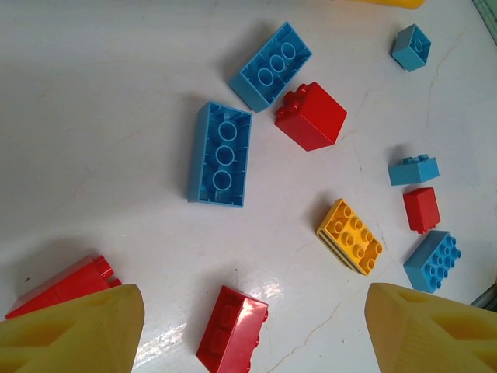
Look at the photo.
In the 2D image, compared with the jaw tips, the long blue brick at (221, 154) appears higher.
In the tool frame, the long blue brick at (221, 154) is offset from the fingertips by 0.8 inches left, 0.1 inches up and 4.7 inches forward.
